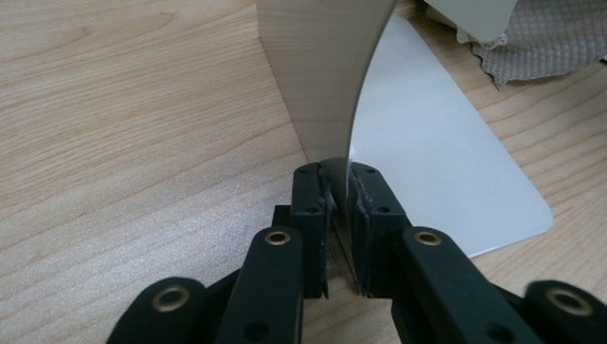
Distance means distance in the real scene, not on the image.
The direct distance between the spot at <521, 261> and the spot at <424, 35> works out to 0.130 meters.
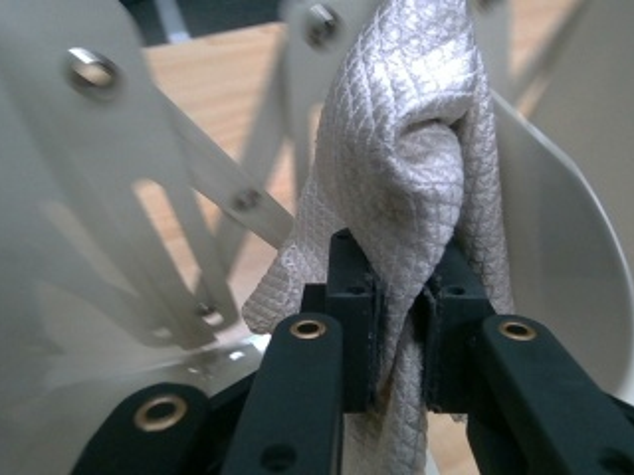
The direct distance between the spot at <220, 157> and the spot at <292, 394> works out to 0.095 meters.
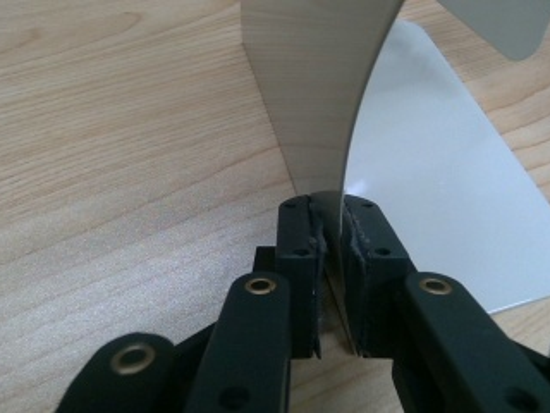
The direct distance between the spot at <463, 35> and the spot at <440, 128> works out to 0.069 meters.
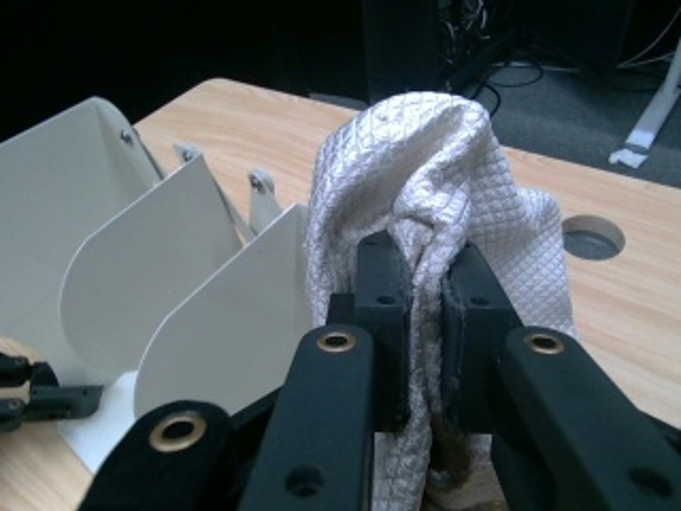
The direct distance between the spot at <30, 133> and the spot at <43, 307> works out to 0.101 meters.
